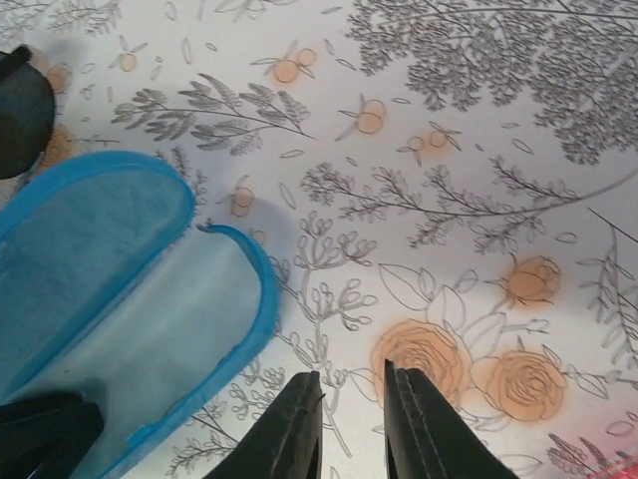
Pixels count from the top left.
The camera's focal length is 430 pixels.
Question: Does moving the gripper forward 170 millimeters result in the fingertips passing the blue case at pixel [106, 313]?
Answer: Yes.

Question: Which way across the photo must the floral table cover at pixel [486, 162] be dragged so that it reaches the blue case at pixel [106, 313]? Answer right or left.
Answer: Left.

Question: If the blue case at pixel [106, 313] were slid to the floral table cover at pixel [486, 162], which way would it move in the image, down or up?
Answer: Up.

